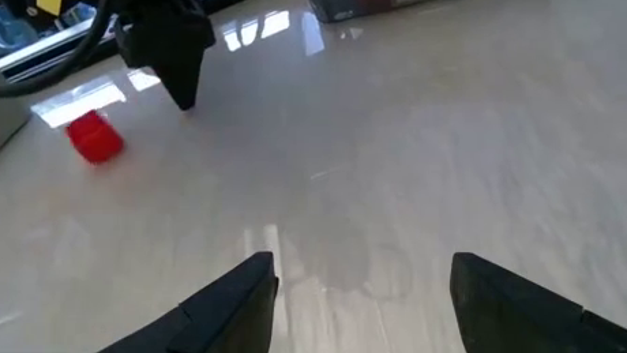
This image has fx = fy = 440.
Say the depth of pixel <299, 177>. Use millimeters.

259 millimetres

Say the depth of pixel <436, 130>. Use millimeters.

246 millimetres

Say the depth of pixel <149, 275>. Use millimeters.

247 millimetres

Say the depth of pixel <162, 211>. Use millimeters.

283 millimetres

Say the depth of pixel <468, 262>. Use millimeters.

98 millimetres

